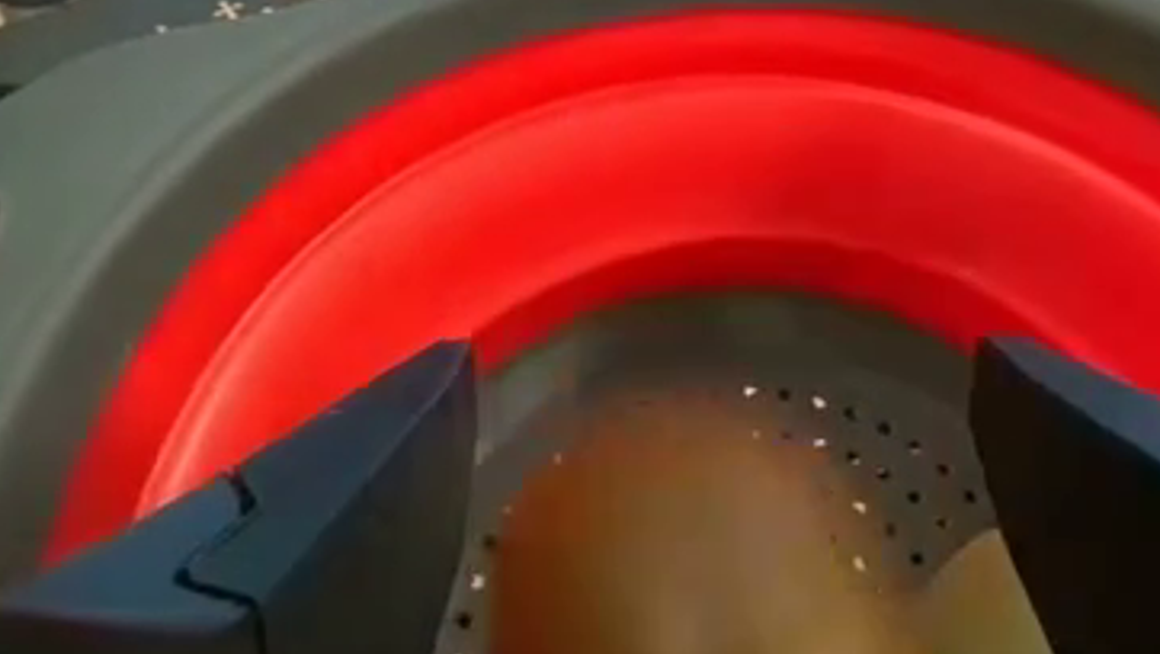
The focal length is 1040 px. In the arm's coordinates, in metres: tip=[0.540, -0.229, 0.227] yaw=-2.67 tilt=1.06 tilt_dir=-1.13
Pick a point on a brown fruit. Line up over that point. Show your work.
Brown fruit: pixel (706, 649)
Spot straight below the gripper: (718, 483)
Error right in the image ≈ -0.003 m
Error up in the image ≈ -0.021 m
Image right, in the arm's axes = (cos(yaw), sin(yaw)) = (cos(-2.67), sin(-2.67)) = (-0.891, -0.454)
Image up, in the arm's axes = (-sin(yaw), cos(yaw)) = (0.454, -0.891)
Move = error right · image right + error up · image up = -0.003 · (-0.891, -0.454) + (-0.021) · (0.454, -0.891) = (-0.007, 0.020) m
New position = tip + move = (0.540, -0.229) + (-0.007, 0.020) = (0.533, -0.209) m
Length of the move = √((-0.007)² + 0.020²) = 0.021 m
Lined up already (within 0.02 m)? 0.021 ≥ 0.02, so no
